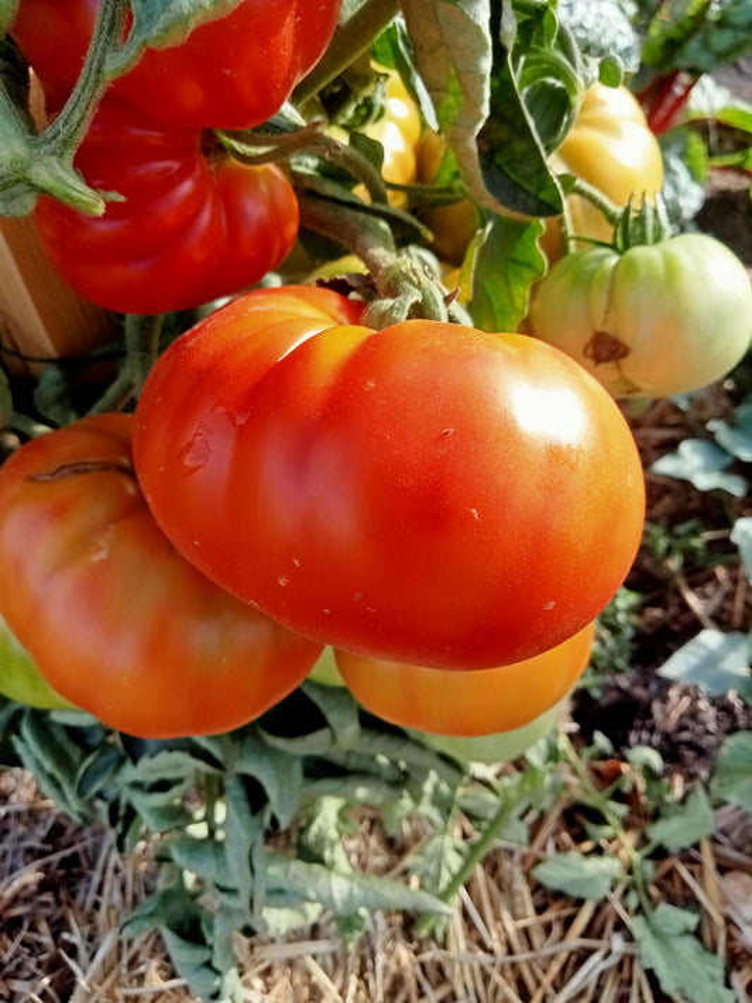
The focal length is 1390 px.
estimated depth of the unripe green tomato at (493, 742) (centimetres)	40.0
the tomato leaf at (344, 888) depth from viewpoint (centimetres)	42.7
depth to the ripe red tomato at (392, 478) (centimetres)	26.3
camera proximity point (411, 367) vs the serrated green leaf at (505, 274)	point (411, 367)
